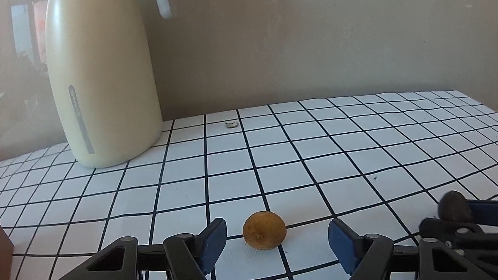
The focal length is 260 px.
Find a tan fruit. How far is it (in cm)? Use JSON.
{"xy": [265, 229], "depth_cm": 16.1}
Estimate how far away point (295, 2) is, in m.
0.34
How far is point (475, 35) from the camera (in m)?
0.43
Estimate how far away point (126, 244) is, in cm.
8.3
